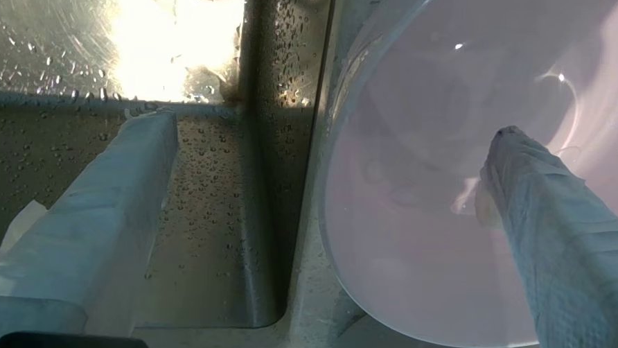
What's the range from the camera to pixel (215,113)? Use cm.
37.8 cm
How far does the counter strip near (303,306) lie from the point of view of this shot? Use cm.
20.3 cm
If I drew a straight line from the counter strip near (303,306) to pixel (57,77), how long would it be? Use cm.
28.3 cm
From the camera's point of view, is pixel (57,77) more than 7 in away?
Yes
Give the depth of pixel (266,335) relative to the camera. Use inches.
8.7 in
